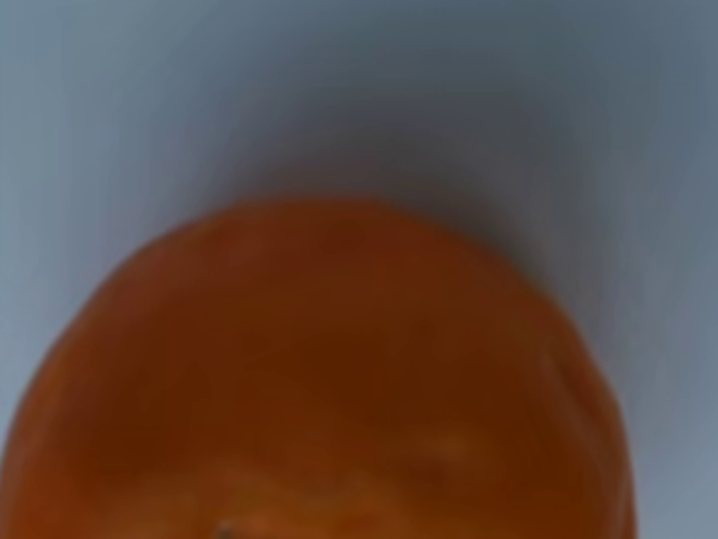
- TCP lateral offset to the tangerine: left by 1.0 centimetres
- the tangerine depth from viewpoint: 13.0 centimetres
